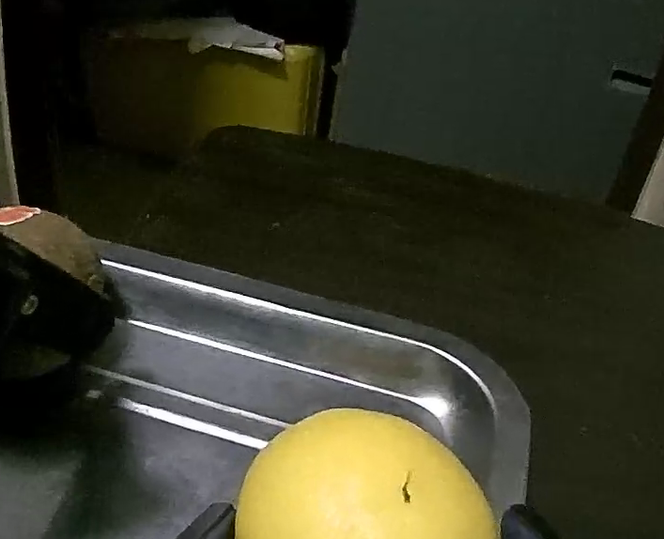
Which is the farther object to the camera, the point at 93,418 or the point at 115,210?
the point at 115,210

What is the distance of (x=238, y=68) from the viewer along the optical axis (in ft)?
4.81

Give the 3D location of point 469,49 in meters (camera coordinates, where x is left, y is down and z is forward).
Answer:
(-0.184, -0.307, 0.929)

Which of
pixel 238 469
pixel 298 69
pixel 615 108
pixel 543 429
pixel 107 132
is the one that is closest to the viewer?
pixel 238 469

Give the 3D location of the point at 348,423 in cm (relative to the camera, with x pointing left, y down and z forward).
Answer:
(-0.3, 2.9, 13.2)

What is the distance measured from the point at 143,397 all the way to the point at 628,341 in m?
0.18

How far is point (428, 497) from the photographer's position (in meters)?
0.12

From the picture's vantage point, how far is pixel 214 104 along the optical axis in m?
1.54

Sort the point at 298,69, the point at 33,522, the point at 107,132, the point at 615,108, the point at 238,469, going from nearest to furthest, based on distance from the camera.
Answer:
the point at 33,522, the point at 238,469, the point at 615,108, the point at 298,69, the point at 107,132

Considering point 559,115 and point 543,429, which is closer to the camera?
point 543,429

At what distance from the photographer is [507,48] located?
3.021 ft

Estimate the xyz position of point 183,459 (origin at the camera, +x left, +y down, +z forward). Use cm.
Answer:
(4.3, 5.3, 19.1)

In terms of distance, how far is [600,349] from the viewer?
0.25 metres

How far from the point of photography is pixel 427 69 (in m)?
0.96

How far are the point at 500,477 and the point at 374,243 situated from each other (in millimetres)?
127

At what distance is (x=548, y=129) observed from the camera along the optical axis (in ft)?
3.23

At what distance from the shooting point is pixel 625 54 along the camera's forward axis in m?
0.90

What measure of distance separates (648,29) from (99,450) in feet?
3.06

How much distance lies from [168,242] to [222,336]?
6.0 centimetres

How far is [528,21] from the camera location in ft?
2.93

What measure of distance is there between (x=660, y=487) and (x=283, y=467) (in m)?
0.14

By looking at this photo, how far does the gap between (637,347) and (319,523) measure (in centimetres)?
18.7

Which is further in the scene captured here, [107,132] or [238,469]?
[107,132]
